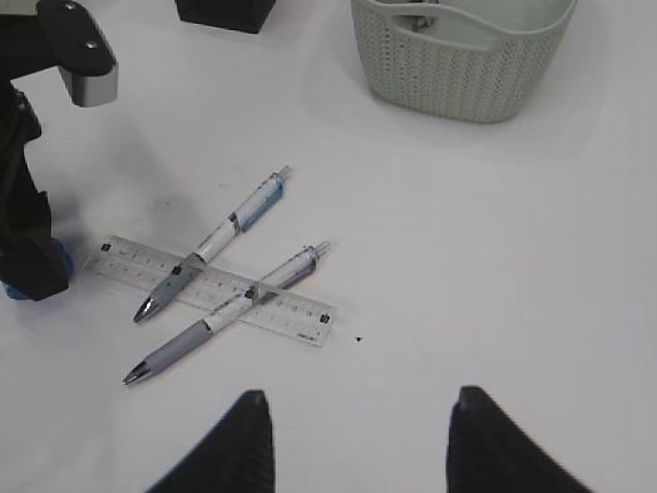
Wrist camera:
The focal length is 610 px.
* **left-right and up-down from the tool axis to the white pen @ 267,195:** Left: 5.7 centimetres; down: 5.1 centimetres.
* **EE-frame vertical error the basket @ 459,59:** Up: 3.5 centimetres.
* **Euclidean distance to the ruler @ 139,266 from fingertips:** 30.5 centimetres.
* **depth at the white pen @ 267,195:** 42.6 centimetres.
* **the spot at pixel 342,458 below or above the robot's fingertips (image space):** Below.
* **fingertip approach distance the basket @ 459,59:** 33.3 centimetres.
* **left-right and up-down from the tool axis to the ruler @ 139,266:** Left: 13.3 centimetres; down: 8.2 centimetres.
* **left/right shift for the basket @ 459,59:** Right: 7.4 centimetres.
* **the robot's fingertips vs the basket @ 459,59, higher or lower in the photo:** Lower.
